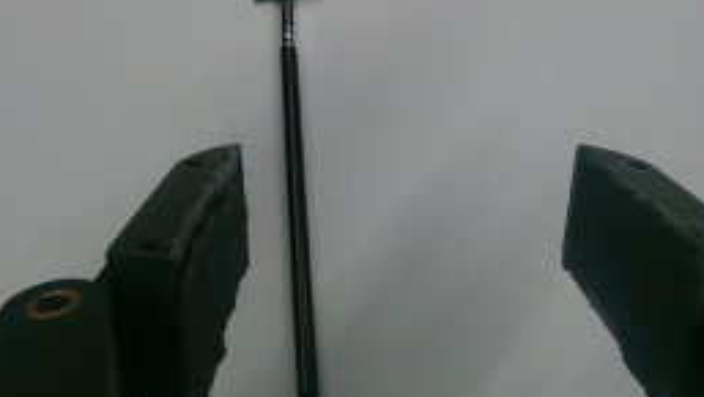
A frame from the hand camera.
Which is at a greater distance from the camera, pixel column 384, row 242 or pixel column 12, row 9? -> pixel column 12, row 9
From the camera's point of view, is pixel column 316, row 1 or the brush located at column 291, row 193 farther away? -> pixel column 316, row 1
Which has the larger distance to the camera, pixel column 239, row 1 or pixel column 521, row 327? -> pixel column 239, row 1
